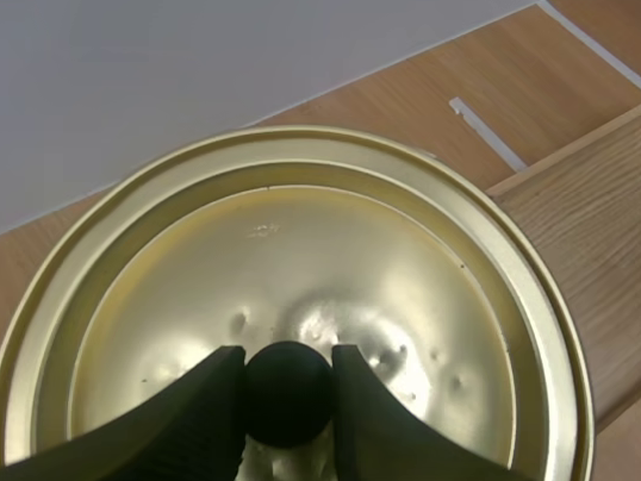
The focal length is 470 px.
Give me the depth of the surface at 266,80.
A. 46.9 cm
B. 33.4 cm
B. 33.4 cm
How far is the surface at 501,438 from me, looking through this camera?
A. 13.9 cm
B. 54.3 cm
C. 27.5 cm
A. 13.9 cm
camera to the surface at 170,81 distance pls
A. 10.2 cm
B. 17.2 cm
C. 28.8 cm
D. 6.1 cm
C. 28.8 cm
The surface at 589,16 is how far from the surface at 170,81?
A. 40.8 cm
B. 85.8 cm
C. 19.4 cm
A. 40.8 cm
What is the true 3D distance from the surface at 255,166 to the surface at 501,438?
A. 23.0 cm
B. 11.8 cm
C. 44.8 cm
D. 87.6 cm
B. 11.8 cm
What is the depth value of the surface at 337,41?
A. 16.2 cm
B. 34.0 cm
C. 7.7 cm
B. 34.0 cm
Guess how far the surface at 589,16 is from the lens.
A. 14.7 cm
B. 44.5 cm
C. 25.6 cm
D. 77.2 cm
B. 44.5 cm
What is the distance between the camera and the surface at 205,253?
A. 15.6 cm
B. 22.4 cm
C. 45.9 cm
D. 32.0 cm
A. 15.6 cm
